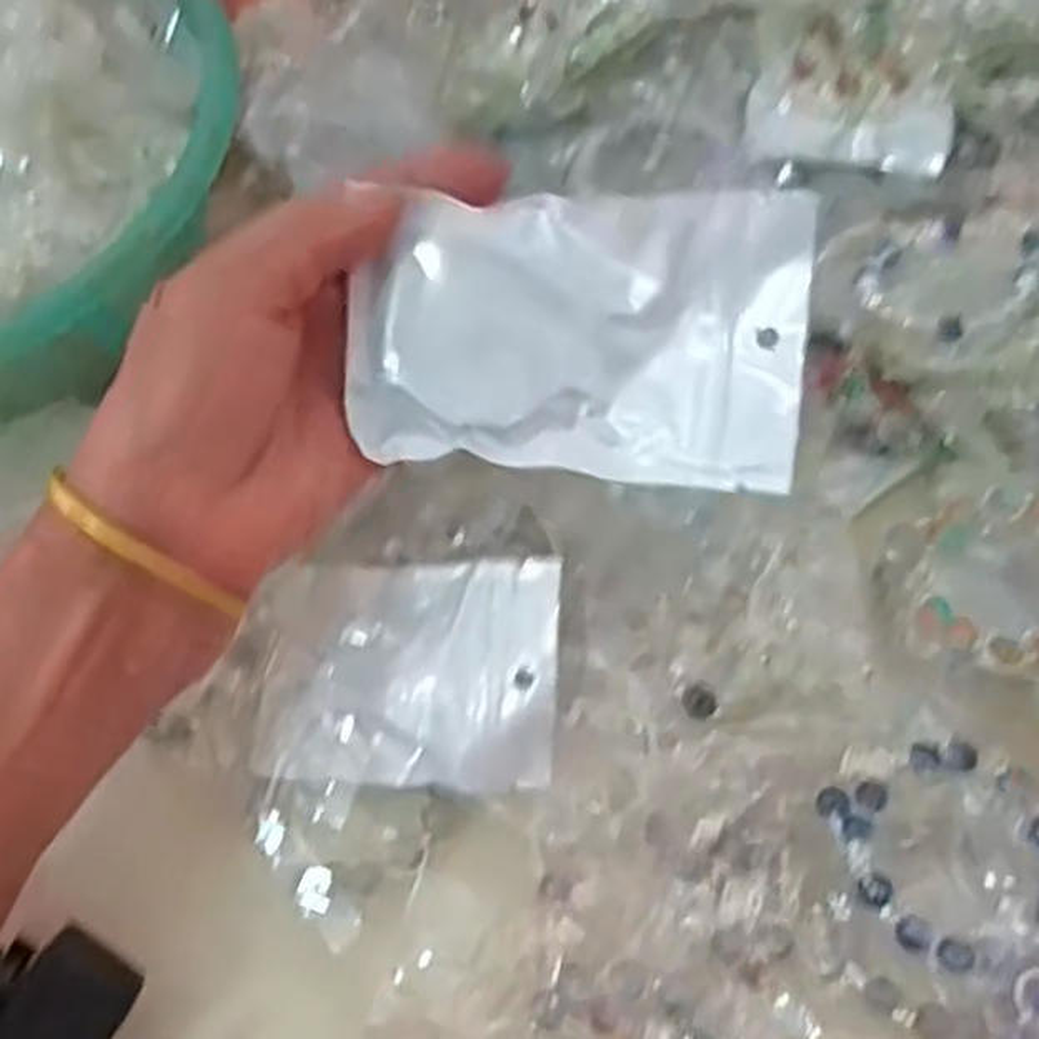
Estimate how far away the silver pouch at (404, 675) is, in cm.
32.5
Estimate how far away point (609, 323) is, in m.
0.288
